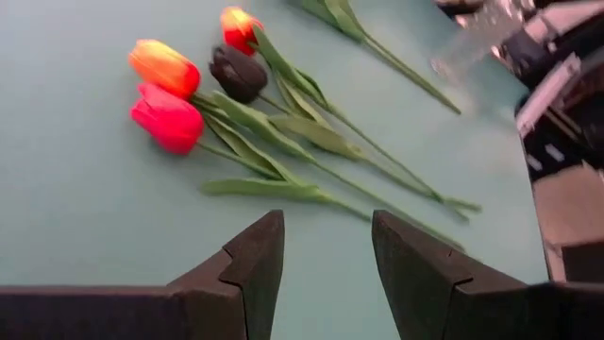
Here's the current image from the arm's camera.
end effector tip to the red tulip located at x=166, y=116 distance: 13.1cm.
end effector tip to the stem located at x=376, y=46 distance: 36.1cm.
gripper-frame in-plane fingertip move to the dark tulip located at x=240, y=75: Left: 5.8cm / up: 4.6cm.
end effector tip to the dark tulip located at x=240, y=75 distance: 16.1cm.
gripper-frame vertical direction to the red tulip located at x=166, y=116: Up.
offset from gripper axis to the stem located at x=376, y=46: Right: 8.5cm / up: 7.4cm.
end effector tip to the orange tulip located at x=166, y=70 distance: 15.4cm.
